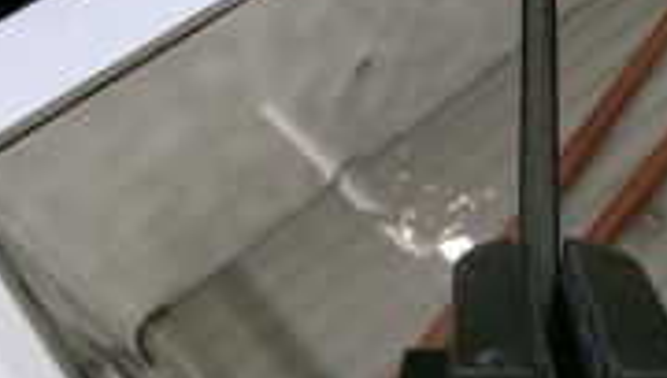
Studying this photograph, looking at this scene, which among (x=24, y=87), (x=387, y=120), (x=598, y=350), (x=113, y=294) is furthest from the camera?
(x=24, y=87)

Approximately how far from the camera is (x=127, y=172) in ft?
0.65

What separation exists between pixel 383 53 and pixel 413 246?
0.05 m

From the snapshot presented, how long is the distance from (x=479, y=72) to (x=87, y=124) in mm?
123

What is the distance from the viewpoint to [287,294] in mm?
226

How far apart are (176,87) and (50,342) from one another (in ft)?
0.23

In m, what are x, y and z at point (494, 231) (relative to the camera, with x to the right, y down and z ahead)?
(0.045, 0.012, 0.222)

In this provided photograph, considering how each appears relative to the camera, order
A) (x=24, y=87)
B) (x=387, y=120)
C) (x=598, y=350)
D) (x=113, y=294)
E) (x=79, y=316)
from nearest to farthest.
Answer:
(x=598, y=350) < (x=79, y=316) < (x=113, y=294) < (x=387, y=120) < (x=24, y=87)

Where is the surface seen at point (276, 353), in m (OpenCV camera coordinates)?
(-0.015, 0.044, 0.216)

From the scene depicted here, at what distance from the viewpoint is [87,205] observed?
19.6 cm

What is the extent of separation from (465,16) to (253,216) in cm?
8.4

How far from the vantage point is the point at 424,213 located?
0.23 m

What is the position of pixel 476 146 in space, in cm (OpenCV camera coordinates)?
(4.3, -1.3, 23.9)

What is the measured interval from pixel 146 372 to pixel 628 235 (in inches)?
5.20

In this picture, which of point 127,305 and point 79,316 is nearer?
point 79,316

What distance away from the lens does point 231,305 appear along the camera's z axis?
0.746 ft

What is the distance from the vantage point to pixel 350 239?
231 millimetres

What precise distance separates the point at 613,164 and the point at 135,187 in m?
0.13

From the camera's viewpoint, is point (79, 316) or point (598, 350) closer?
point (598, 350)

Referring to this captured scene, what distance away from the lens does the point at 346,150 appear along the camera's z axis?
238mm

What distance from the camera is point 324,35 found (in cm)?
20.9

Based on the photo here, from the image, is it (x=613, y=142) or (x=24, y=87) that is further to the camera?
(x=24, y=87)

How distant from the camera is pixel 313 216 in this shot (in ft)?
0.78
